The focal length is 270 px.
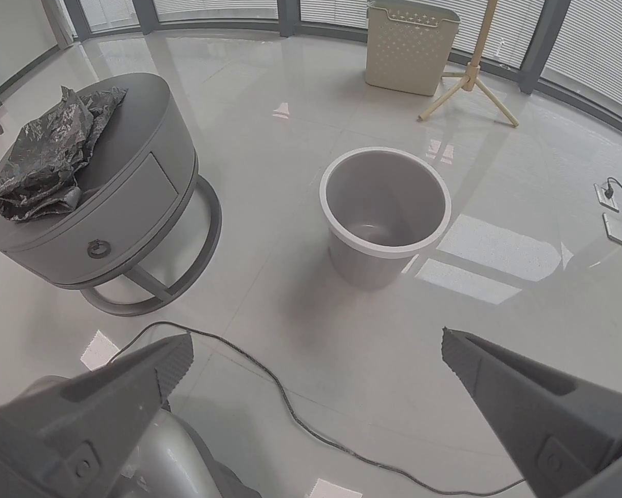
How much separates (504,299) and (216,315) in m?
0.690

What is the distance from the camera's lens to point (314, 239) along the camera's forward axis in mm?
676

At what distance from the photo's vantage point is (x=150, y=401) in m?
0.071

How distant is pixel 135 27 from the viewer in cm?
171.0

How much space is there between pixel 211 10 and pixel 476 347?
2388 mm

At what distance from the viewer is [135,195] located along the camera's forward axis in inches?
14.61

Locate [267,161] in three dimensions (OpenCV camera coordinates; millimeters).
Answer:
(-140, -279, 814)

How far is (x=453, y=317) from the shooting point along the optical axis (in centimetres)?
56.6

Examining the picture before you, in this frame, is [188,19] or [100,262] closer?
[100,262]

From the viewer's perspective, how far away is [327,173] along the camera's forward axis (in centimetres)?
46.3

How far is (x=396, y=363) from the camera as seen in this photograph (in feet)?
1.741

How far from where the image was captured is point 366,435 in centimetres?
46.9

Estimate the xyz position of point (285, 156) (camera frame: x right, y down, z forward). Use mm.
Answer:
(-82, -297, 821)

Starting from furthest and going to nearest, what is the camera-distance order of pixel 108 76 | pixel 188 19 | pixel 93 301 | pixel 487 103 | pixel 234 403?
pixel 188 19 → pixel 108 76 → pixel 487 103 → pixel 93 301 → pixel 234 403

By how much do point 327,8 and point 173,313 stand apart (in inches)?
69.55

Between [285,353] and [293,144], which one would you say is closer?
[285,353]

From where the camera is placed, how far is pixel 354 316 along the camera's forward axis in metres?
0.582

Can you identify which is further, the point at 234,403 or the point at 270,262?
the point at 270,262

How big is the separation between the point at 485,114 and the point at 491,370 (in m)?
1.253

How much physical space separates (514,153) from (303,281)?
0.909 metres

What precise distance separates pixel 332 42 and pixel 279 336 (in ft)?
5.140

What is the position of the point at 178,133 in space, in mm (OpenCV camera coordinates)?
(-250, -209, 434)

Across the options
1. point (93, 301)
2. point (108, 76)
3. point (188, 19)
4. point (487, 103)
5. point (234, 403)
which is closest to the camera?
point (234, 403)
